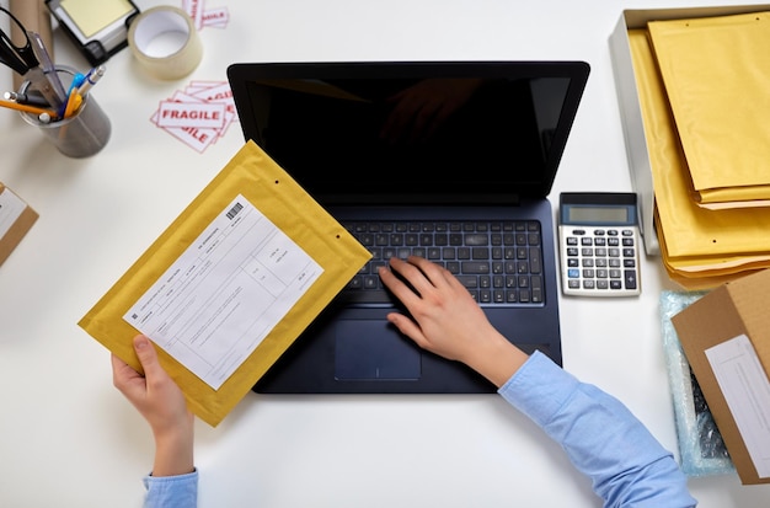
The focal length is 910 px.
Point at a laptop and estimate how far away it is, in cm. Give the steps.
Pixel: (420, 199)
Edges: (420, 62), (420, 391)
Span in pixels = 391 - 62 = 329 px
Real span ≈ 37.4 cm
Distance from the camera = focal length · real span / span in pixels = 910 · 37.4 / 329 = 103.4 cm
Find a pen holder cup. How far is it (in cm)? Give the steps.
Pixel: (76, 124)
Edges: (28, 81), (99, 150)
Span in pixels = √((99 - 28)² + (150 - 81)²) = 99 px
Real span ≈ 11.7 cm
Distance from the camera = focal length · real span / span in pixels = 910 · 11.7 / 99 = 107.5 cm
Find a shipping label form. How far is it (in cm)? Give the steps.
Pixel: (224, 293)
Edges: (165, 349), (283, 234)
Span in pixels = √((283 - 165)² + (349 - 234)²) = 165 px
Real span ≈ 17.7 cm
Distance from the camera = focal length · real span / span in pixels = 910 · 17.7 / 165 = 97.6 cm
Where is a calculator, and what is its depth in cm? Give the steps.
Pixel: (599, 244)
Edges: (593, 192), (604, 295)
Span in pixels = √((604 - 593)² + (295 - 192)²) = 104 px
Real span ≈ 12.1 cm
Distance from the camera = focal length · real span / span in pixels = 910 · 12.1 / 104 = 105.9 cm
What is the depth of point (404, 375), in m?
1.031
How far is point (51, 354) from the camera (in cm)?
105.4
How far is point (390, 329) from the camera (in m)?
1.048
